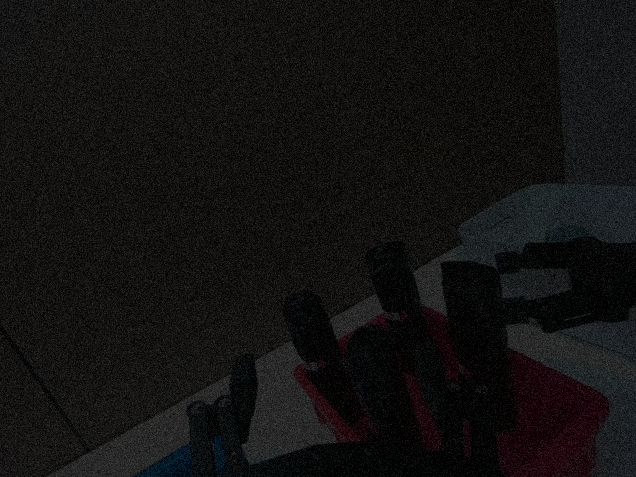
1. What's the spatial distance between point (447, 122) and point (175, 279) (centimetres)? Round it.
Around 52 cm, point to point.
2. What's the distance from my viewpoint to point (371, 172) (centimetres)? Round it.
64 cm from the camera.
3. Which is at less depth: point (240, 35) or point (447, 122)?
Looks like point (240, 35).
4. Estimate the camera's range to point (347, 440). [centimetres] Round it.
Estimated at 34 cm.
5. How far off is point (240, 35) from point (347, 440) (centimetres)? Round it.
About 49 cm apart.
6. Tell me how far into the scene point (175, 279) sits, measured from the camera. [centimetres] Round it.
Maybe 53 cm.
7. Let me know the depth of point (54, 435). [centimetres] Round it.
I'd estimate 50 cm.
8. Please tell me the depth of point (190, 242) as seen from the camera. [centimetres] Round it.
53 cm, roughly.
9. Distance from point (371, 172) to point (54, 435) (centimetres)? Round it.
That's roughly 57 cm.
